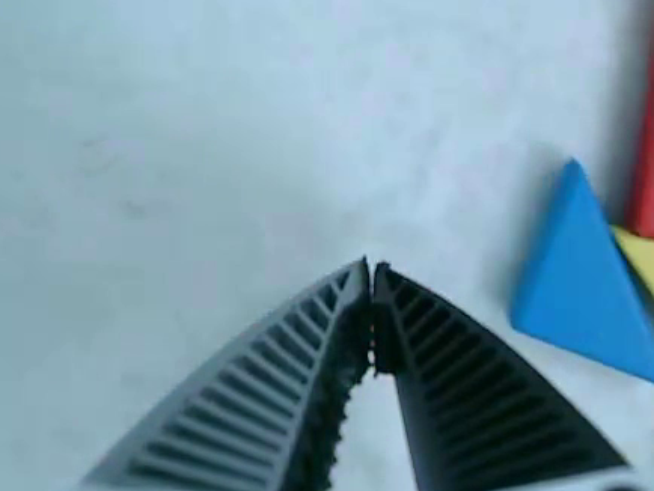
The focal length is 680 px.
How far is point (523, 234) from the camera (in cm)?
13.6
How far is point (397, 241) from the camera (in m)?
0.137
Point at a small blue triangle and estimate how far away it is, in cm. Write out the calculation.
Location: (579, 276)
Edges: (512, 321), (626, 271)
Span in pixels = √((626 − 512)² + (321 − 271)²) = 124 px
True span ≈ 2.4 cm
Depth = focal length × true span ÷ span in pixels = 680 × 2.4 ÷ 124 = 13.2 cm
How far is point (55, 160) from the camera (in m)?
0.137
